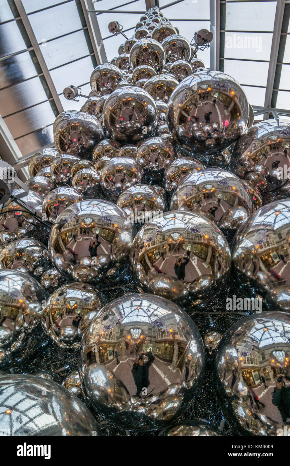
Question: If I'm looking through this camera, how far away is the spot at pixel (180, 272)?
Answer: 133.0cm

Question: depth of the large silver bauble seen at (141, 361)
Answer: 109.7cm

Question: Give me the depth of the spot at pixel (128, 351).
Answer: 110.7cm

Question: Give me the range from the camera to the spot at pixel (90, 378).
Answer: 114.4cm

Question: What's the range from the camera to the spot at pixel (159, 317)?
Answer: 115.4cm

